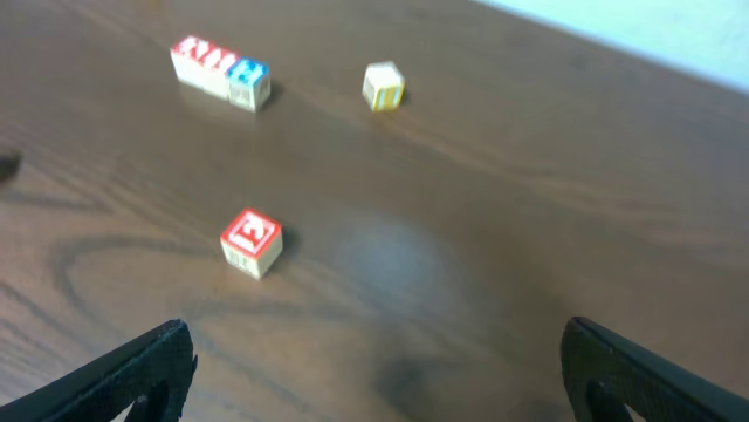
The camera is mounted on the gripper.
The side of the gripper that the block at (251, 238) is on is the left.
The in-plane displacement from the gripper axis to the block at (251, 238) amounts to 81mm left and 52mm down.
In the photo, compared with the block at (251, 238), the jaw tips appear lower.
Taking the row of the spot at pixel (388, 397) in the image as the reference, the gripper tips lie above it.
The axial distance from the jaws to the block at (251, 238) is 150mm.
